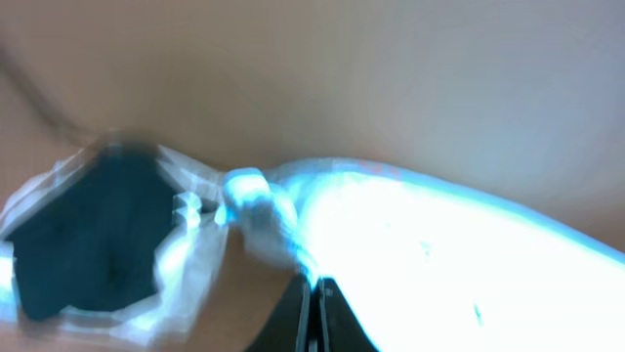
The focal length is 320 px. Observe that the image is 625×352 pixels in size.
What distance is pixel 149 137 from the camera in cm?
55.0

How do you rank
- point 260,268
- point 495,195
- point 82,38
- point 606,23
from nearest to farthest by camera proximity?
1. point 606,23
2. point 82,38
3. point 495,195
4. point 260,268

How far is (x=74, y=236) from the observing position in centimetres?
39.5

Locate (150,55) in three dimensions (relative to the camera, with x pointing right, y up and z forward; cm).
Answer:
(-20.1, 15.0, 38.9)

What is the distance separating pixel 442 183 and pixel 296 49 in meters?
0.319

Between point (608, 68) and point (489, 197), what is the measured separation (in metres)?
0.246

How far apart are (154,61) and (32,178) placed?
0.376 meters

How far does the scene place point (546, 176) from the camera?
45.9 centimetres

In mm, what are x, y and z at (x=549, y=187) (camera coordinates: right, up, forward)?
(361, -16, 481)

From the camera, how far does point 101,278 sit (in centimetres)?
38.5

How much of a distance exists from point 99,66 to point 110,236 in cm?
22.8

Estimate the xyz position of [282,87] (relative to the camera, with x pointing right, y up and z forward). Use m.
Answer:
(-0.039, 0.112, 0.398)

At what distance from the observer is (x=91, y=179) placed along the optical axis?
0.454m

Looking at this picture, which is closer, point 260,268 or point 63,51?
point 63,51

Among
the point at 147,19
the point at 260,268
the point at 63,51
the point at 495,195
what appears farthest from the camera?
the point at 260,268

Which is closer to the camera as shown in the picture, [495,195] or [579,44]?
[579,44]

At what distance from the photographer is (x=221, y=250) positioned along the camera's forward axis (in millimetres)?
569

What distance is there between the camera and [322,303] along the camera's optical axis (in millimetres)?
74

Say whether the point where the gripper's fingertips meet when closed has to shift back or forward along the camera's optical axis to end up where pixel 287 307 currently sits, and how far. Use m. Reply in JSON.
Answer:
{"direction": "back", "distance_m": 0.024}

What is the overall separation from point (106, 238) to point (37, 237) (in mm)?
87

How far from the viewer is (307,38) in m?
0.332

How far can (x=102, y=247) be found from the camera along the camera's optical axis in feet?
1.279

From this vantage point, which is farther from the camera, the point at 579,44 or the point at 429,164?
the point at 429,164

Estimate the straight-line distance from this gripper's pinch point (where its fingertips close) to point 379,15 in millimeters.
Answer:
281

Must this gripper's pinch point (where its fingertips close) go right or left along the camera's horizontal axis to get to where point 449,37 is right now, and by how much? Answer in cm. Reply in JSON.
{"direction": "right", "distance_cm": 13.2}

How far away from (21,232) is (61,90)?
8.79 inches

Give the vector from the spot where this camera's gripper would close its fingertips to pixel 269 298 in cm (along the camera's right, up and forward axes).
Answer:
(-7.6, -17.6, 45.1)
